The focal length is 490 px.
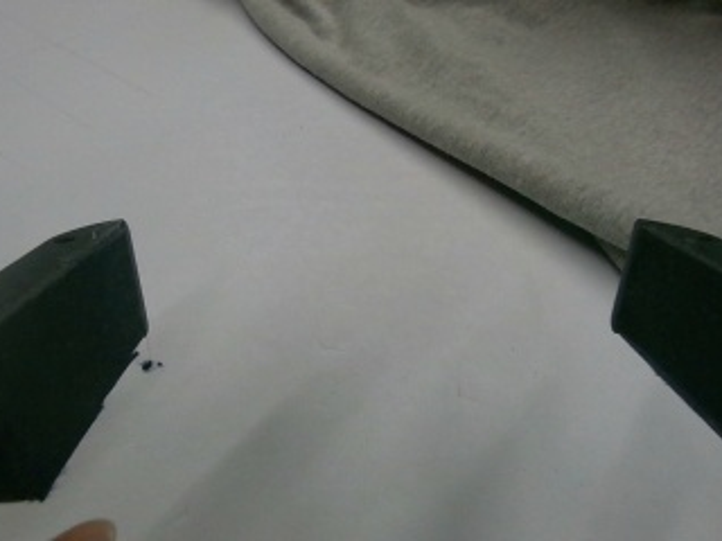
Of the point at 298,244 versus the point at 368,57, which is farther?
the point at 368,57

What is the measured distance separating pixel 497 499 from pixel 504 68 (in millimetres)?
208

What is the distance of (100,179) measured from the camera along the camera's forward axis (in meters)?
0.170

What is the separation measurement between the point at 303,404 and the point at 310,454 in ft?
0.041

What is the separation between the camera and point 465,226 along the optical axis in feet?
0.554

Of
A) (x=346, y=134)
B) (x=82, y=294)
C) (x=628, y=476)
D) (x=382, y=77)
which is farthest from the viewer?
(x=382, y=77)

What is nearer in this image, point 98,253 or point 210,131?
point 98,253

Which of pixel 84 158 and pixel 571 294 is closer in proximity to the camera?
pixel 571 294

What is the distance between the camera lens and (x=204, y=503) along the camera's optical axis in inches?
4.16

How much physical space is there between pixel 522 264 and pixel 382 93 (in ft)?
0.347

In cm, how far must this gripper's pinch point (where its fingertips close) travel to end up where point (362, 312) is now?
3.8

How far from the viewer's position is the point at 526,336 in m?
0.141

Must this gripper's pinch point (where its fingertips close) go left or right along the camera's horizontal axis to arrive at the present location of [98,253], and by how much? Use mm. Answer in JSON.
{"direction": "left", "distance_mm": 42}

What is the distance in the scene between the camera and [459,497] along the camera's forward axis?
11.1 centimetres

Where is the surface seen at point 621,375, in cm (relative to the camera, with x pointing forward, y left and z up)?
(13.5, -7.2, -2.9)

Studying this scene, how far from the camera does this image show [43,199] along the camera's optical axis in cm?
16.2

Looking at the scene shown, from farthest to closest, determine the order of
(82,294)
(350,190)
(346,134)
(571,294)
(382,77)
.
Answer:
(382,77) > (346,134) > (350,190) > (571,294) > (82,294)

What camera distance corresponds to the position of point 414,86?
0.228 meters

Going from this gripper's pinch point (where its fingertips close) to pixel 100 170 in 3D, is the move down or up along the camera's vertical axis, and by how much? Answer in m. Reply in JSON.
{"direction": "up", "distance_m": 0.032}

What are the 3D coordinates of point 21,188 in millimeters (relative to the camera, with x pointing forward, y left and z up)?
(165, 116, 28)

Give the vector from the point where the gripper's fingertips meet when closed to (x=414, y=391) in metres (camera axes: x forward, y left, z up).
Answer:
(0.020, -0.010, -0.036)

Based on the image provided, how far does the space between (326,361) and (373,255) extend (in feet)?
0.135

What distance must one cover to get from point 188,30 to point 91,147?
0.103 meters

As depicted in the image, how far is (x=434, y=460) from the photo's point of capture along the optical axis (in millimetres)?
116

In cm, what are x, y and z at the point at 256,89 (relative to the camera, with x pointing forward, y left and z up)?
(21.6, 4.7, 8.1)

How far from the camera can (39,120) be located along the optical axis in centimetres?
19.0

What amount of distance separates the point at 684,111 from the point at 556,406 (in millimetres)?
181
